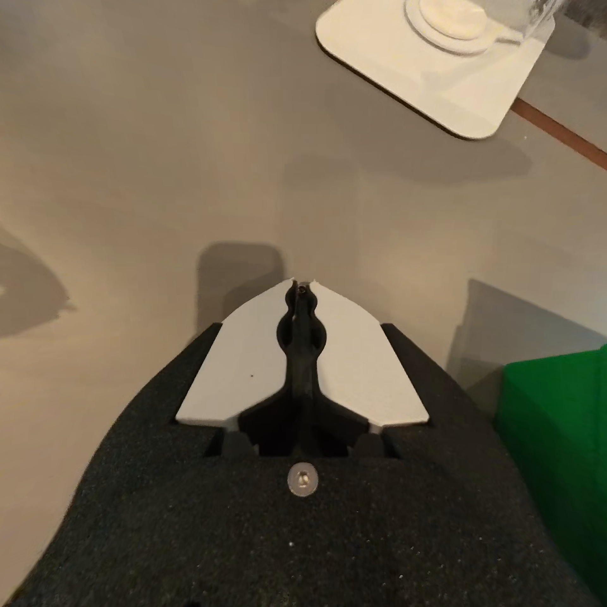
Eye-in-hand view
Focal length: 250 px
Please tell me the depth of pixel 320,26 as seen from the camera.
20.5 cm

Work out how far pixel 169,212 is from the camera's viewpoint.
15.0 cm

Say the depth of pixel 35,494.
10.8 cm

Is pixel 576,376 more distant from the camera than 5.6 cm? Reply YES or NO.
YES

